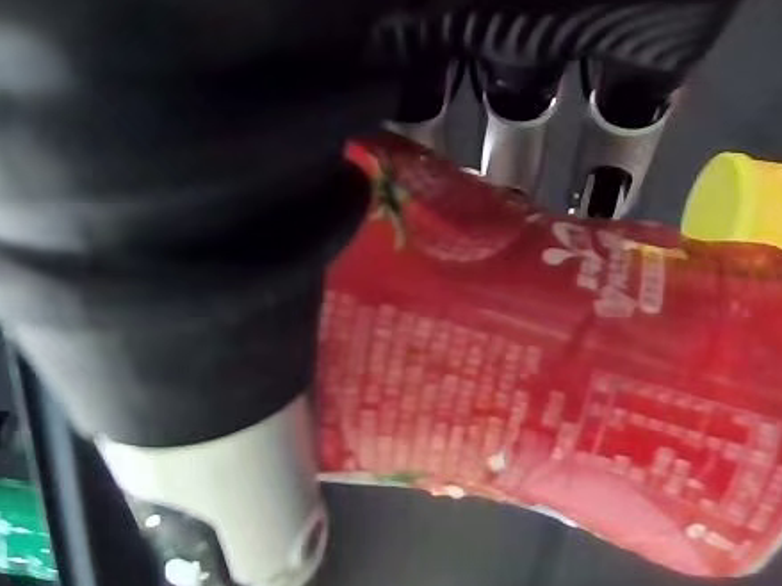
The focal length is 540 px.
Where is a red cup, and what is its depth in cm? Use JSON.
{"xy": [578, 415], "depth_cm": 8.7}
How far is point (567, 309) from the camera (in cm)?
8.8
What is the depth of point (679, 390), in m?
0.086
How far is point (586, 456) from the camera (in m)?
0.088
